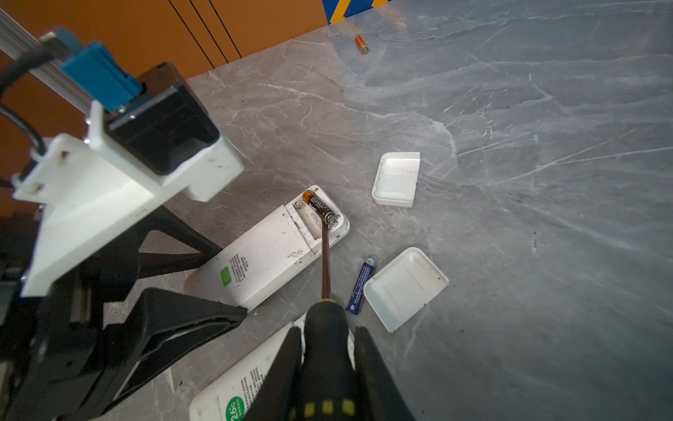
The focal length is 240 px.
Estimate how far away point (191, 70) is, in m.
0.547
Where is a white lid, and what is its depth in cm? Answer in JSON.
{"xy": [403, 287], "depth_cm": 18.1}
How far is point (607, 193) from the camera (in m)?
0.173
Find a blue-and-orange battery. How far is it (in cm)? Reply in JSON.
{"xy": [368, 266], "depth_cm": 19.1}
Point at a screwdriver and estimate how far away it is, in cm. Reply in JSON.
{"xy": [326, 396], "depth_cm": 6.2}
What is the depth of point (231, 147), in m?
0.110
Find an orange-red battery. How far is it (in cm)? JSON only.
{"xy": [358, 38], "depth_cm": 38.3}
